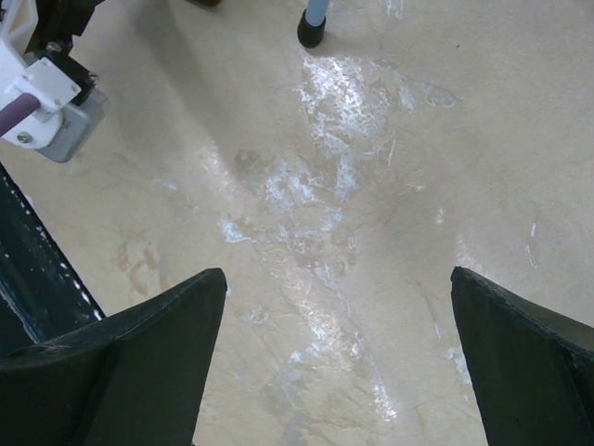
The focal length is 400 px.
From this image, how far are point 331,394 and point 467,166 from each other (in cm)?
20.2

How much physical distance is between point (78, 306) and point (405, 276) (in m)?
0.284

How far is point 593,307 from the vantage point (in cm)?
25.7

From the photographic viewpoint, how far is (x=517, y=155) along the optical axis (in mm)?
268

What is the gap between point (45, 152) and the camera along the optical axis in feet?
0.729

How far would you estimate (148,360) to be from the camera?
93mm

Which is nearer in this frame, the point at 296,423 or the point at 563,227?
the point at 563,227

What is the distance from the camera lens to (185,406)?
11.4 cm

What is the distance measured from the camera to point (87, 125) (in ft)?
0.683

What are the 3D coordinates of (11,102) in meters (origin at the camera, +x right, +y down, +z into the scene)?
(-0.128, -0.054, 0.196)

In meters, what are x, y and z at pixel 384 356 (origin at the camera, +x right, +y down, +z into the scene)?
(0.067, 0.102, 0.300)

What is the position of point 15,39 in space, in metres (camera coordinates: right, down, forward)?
(-0.127, -0.083, 0.198)

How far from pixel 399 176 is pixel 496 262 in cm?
9.3

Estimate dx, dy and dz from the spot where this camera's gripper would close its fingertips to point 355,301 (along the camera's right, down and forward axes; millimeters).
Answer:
(31, 32, 158)

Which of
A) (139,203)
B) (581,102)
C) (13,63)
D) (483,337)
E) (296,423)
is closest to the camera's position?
(483,337)

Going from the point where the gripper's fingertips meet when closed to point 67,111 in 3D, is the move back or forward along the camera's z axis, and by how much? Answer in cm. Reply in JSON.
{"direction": "forward", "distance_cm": 5.6}

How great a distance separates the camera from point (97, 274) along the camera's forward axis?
368 mm

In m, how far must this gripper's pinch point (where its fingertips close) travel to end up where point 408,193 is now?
0.166

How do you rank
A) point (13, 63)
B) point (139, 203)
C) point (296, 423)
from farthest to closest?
point (139, 203)
point (296, 423)
point (13, 63)

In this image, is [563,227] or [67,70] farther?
[563,227]

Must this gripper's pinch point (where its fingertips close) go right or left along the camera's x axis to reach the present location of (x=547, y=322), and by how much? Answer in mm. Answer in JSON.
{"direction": "right", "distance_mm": 43}

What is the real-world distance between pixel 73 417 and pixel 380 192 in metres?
0.254

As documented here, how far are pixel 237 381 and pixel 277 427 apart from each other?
50mm

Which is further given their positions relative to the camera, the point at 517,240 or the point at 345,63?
the point at 345,63

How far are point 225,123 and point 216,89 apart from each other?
0.090 feet

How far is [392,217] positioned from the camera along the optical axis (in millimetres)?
294

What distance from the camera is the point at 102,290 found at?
1.207ft
